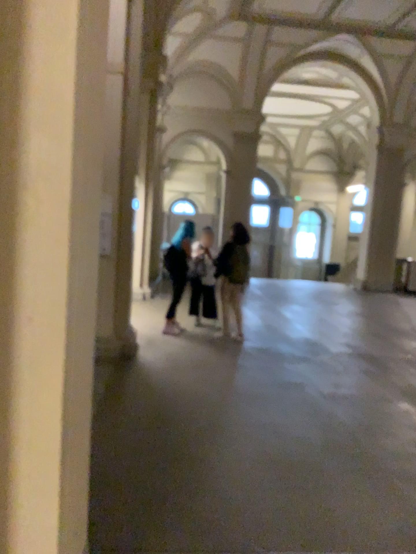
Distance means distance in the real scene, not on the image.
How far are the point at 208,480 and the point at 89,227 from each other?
1955 mm

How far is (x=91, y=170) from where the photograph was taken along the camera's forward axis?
155cm

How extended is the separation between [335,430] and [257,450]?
0.79 meters

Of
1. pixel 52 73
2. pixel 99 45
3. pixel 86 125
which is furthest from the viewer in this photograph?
pixel 99 45

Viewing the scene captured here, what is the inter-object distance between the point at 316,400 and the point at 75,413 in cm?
319

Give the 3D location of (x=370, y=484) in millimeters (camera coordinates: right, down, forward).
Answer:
(1018, 1321, 2961)

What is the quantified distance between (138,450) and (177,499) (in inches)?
24.6

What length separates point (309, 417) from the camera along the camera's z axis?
156 inches

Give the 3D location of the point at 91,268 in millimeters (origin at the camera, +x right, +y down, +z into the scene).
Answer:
(-425, -25, 1693)

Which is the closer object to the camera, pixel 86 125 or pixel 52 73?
pixel 52 73

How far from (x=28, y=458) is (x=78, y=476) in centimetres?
41

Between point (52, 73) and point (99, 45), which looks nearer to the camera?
point (52, 73)

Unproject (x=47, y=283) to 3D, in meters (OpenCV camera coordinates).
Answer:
(-0.44, 0.02, 1.28)

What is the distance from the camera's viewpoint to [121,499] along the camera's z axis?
2615mm

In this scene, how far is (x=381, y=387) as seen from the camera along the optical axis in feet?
15.9

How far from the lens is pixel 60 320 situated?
50.6 inches

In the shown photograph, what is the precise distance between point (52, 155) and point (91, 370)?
2.89 feet

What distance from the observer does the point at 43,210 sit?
1.26 m

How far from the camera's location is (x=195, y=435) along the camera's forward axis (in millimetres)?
3486

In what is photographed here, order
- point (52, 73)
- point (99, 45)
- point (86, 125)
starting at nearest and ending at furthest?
point (52, 73), point (86, 125), point (99, 45)

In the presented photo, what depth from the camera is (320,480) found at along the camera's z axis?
2.96m

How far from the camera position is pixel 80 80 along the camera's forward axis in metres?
1.30
